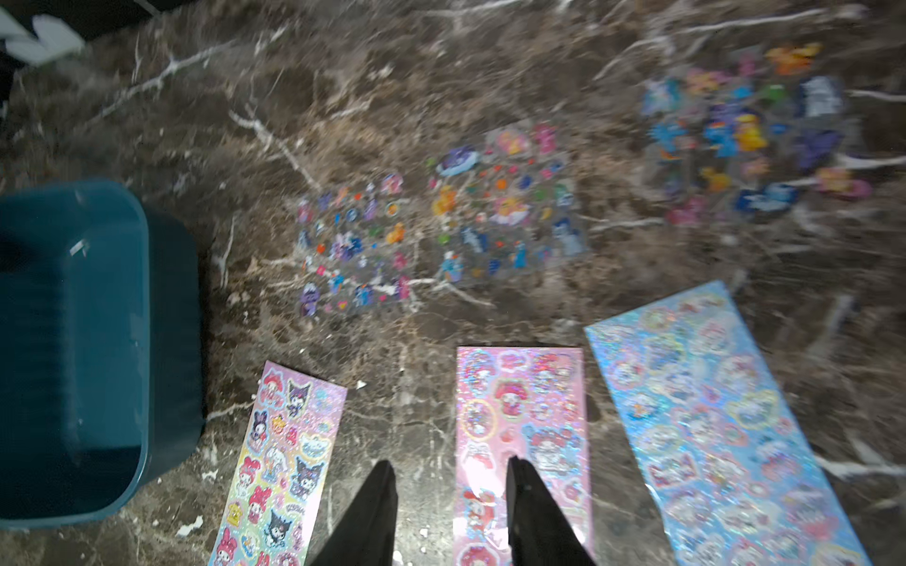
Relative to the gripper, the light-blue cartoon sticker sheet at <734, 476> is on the right.
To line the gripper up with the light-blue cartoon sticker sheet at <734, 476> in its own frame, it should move 17.0 cm to the right and 9.0 cm down.
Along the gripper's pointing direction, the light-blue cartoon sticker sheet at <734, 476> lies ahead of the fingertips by 6.2 cm.
